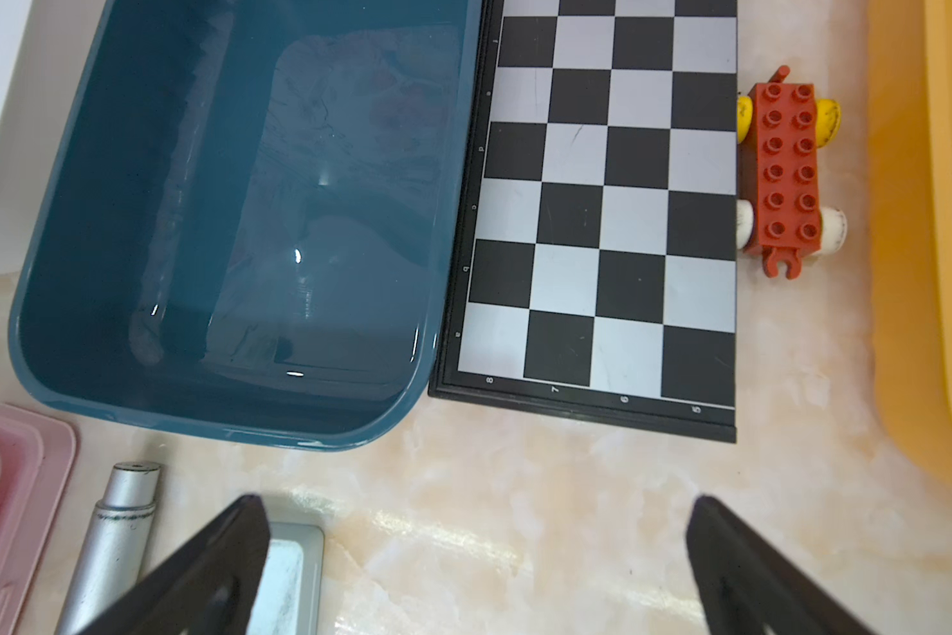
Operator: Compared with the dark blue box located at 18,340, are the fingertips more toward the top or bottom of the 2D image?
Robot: Bottom.
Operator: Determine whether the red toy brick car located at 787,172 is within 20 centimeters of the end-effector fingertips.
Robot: Nope.
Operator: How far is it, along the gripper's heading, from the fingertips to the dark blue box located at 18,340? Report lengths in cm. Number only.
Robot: 13.0
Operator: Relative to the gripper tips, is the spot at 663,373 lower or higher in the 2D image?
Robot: Higher.
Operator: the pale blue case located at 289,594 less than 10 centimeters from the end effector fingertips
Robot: Nope.
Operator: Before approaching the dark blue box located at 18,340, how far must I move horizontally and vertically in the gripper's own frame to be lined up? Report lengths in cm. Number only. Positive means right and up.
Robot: -25.0, -4.3
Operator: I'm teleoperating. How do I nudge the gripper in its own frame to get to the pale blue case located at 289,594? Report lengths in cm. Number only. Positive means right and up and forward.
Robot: -10.4, -15.7, 7.5
